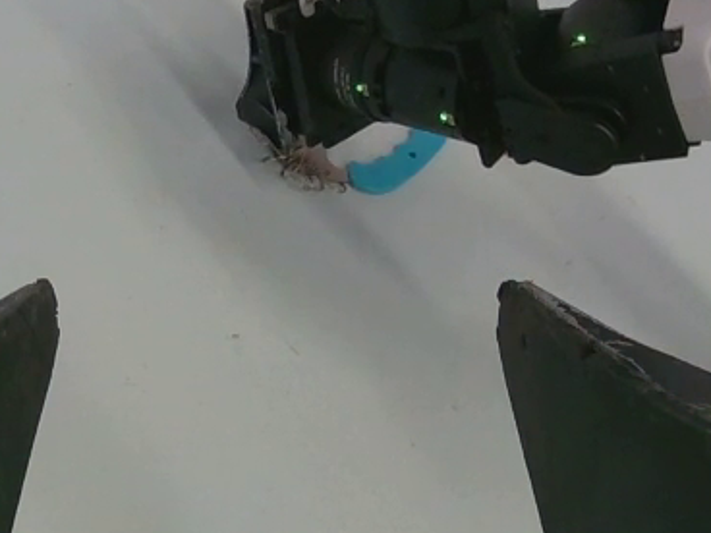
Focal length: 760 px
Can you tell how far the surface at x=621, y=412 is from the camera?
10.3cm
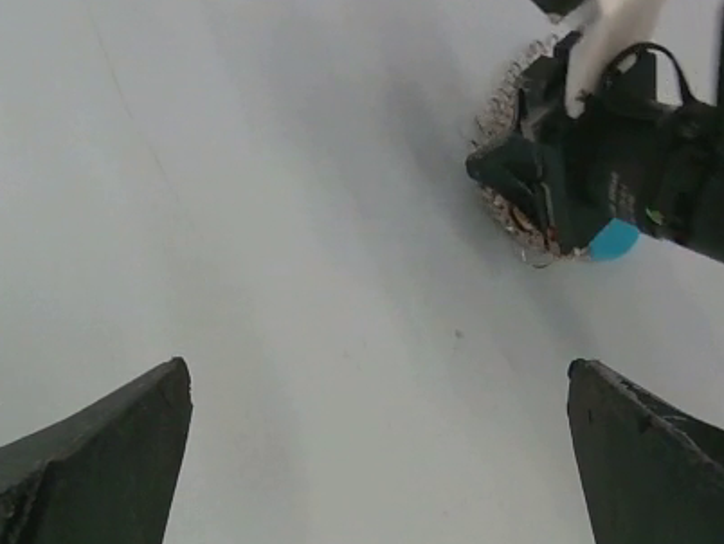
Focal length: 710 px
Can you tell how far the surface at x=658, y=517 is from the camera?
10.1cm
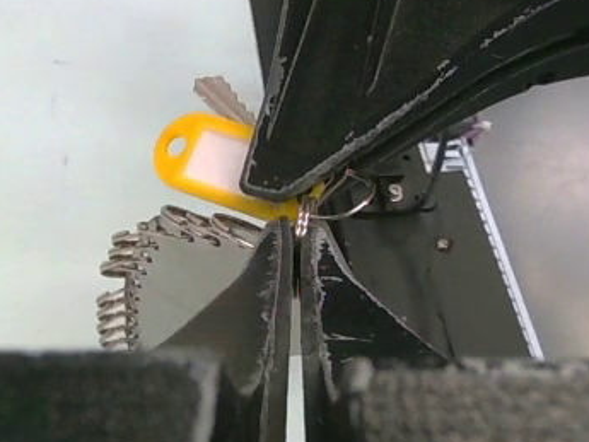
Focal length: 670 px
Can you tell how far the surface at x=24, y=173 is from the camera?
49.9cm
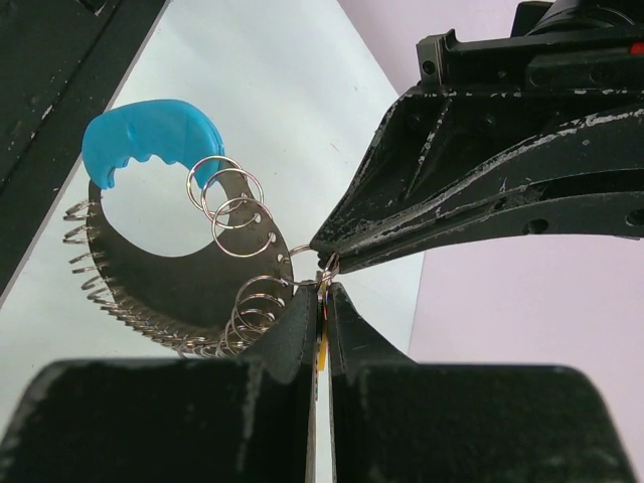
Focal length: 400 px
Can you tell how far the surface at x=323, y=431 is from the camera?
60.2cm
